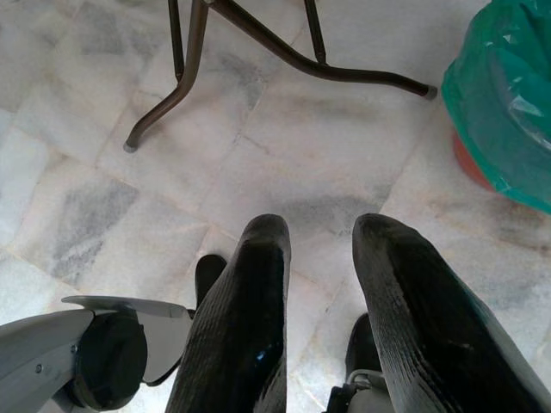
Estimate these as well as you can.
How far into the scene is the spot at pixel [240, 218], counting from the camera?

69.0 centimeters.

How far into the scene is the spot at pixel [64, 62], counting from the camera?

85.7 centimeters.

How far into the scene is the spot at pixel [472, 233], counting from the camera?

61.8 centimeters.

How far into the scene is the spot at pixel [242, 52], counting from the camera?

75.5 centimeters.

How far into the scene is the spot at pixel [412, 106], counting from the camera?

67.1 centimeters.

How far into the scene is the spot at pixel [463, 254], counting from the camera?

61.4 centimeters.

